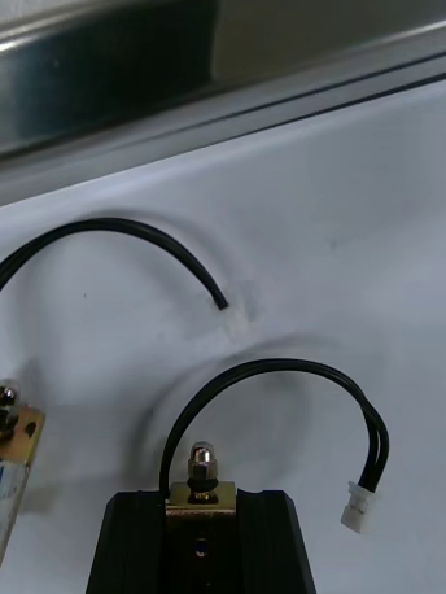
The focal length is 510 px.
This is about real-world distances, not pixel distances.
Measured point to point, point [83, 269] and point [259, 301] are 3.4 cm apart.
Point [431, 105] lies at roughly 8.9 cm from the camera.
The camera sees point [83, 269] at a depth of 8.9 cm.
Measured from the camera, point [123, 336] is 9.6 cm away.
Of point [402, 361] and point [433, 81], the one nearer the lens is point [433, 81].
